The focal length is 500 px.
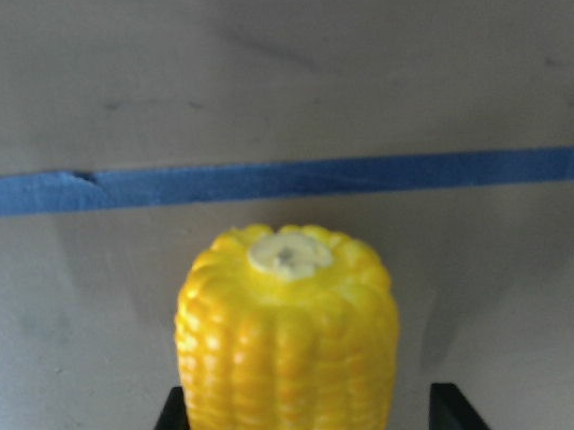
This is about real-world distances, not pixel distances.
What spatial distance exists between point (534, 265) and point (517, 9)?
7.5 cm

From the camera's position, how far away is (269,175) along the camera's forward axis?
121mm

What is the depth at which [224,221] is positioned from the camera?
126 mm

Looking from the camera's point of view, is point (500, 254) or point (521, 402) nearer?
point (500, 254)

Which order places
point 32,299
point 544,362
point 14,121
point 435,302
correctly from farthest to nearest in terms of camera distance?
1. point 544,362
2. point 435,302
3. point 32,299
4. point 14,121

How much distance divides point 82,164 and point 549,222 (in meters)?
0.124

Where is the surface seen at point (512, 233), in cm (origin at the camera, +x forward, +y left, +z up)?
(14.1, -6.3, -0.5)

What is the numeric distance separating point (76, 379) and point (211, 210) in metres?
0.070

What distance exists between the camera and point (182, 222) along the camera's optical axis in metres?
0.124

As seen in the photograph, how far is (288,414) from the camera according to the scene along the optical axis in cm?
9.7

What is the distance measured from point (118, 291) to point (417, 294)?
0.280ft

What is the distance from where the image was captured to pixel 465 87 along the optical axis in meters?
0.117

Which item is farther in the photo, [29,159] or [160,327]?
[160,327]

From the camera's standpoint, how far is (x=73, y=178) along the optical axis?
0.114m

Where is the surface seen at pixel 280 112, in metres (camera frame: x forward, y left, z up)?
(0.113, 0.001, 0.023)

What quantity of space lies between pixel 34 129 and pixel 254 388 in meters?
0.073

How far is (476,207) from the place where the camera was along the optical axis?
0.134 metres

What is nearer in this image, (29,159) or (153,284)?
(29,159)

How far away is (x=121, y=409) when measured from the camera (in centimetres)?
15.5

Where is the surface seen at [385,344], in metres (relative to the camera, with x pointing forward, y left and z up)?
(0.100, -0.020, -0.026)

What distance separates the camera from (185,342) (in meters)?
0.098

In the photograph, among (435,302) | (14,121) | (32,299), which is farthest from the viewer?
(435,302)

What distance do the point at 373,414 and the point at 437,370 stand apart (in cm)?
6.9
